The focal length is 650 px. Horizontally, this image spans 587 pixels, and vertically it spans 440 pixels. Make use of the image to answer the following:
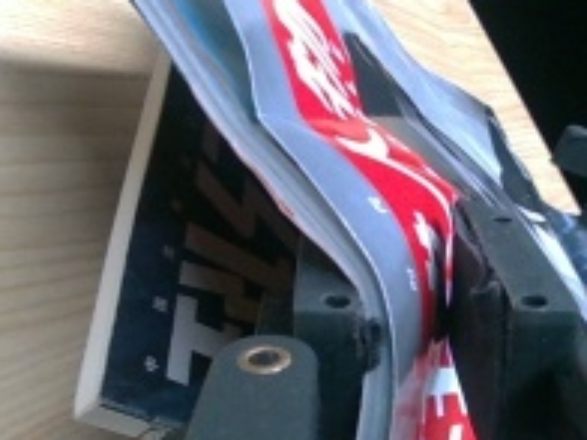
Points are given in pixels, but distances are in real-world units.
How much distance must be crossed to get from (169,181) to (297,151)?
68mm

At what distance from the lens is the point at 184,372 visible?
129mm

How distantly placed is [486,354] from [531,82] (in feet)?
4.121

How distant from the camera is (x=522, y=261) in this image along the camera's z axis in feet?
0.280

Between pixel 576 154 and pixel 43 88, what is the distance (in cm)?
28.4

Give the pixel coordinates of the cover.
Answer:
[333, 73]

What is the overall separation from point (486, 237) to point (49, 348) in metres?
0.125

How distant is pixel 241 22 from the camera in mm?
105

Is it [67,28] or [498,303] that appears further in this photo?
[67,28]

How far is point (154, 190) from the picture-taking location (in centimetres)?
15.1

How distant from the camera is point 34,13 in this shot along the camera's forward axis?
218mm

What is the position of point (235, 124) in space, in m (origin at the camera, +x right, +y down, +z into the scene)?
(-0.008, -0.014, 0.094)

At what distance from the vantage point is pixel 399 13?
45.9cm

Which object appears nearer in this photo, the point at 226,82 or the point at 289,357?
the point at 289,357

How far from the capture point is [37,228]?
0.184m

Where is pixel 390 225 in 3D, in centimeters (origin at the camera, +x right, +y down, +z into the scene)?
(1.5, 0.1, 9.6)

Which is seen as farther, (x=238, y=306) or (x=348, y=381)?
(x=238, y=306)

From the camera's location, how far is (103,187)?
0.207 meters
